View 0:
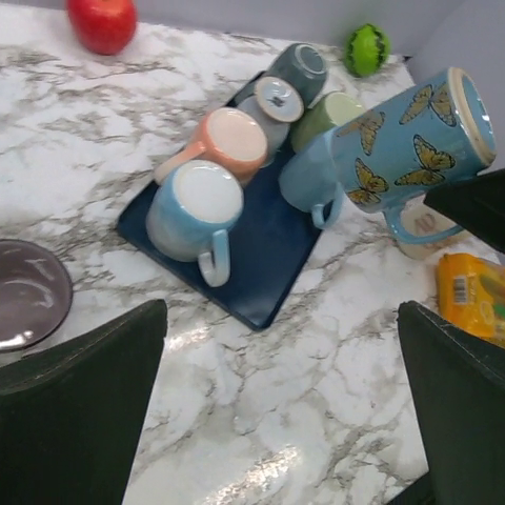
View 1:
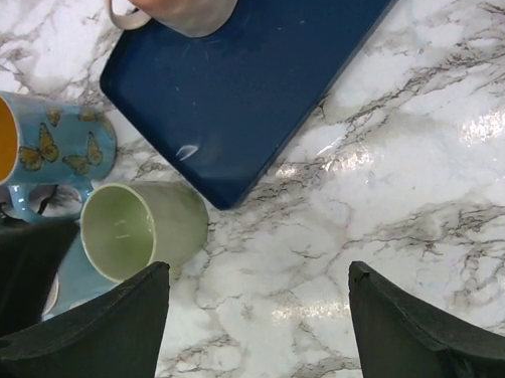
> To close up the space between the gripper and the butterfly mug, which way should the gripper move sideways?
left
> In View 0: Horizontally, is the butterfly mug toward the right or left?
right
